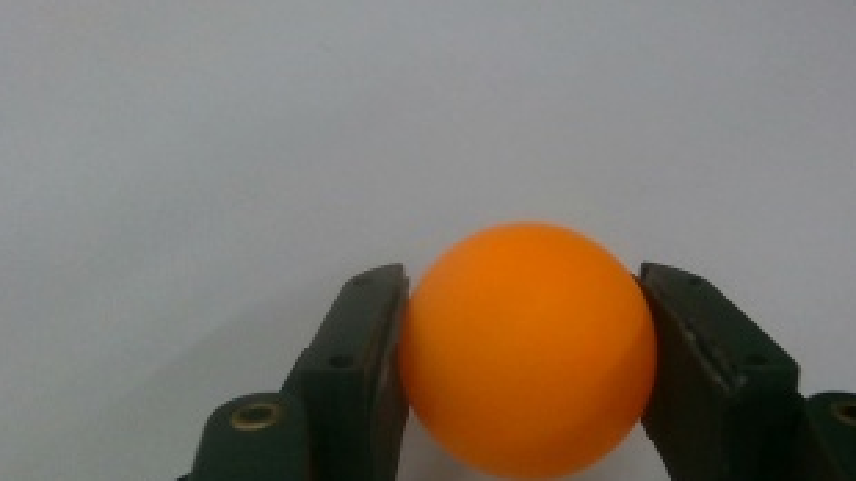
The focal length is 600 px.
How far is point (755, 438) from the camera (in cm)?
6.9
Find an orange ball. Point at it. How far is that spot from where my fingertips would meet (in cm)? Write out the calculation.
Where the fingertips would meet: pixel (515, 316), depth ≈ 11.4 cm
Orange ball: pixel (526, 344), depth ≈ 7.4 cm
Ahead = object depth - fingertip depth = 7.4 - 11.4 = -4.0 cm
Right of the fingertips ≈ -0.2 cm
Down from the fingertips ≈ 0.1 cm
Straight-line distance = sqrt(ahead^2 + right^2 + down^2) = sqrt((-4.0)^2 + (-0.2)^2 + 0.1^2) = 4.0 cm
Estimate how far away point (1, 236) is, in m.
0.132
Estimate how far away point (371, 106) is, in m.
0.177
